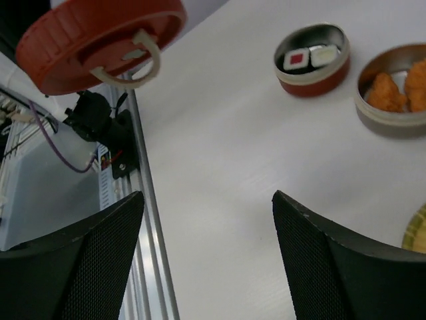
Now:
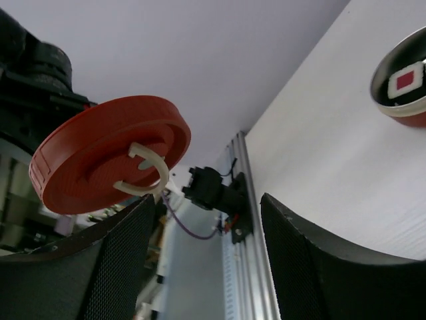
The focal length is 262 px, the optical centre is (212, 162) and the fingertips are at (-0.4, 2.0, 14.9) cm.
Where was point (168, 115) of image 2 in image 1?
[179, 8]
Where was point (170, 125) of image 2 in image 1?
[174, 17]
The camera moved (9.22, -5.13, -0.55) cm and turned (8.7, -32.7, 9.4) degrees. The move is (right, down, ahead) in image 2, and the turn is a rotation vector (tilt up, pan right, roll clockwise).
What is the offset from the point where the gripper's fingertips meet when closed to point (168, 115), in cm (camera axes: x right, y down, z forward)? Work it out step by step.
In image 1: (179, 8)
Lens distortion: small
With the camera's turn undone = (179, 8) rotated by (-8.7, 32.7, -9.4) degrees = (310, 45)
Shift in x = 310 - 168 = 142 px
Pixels from centre = 310 - 212 = 98 px
Depth = (focal length * move right - pixels from centre * move ahead) / shift = (262 * 9.22 - 98 * (-0.55)) / 142 = (2415.64 - (-53.9)) / 142 = 2469.54 / 142 = 17.4 cm
Right of the camera = (x - centre x) * depth / focal length = (168 - 212) * 17.4 / 262 = -2.9 cm
Down from the camera = (y - centre y) * depth / focal length = (115 - 162) * 17.4 / 262 = -3.1 cm
From the fingertips = (right, down, depth) - fingertips = (-2.9, -3.1, 17.4) - (-0.4, 2.0, 14.9) = (-2.5, -5.1, 2.5) cm
Between the fingers? no
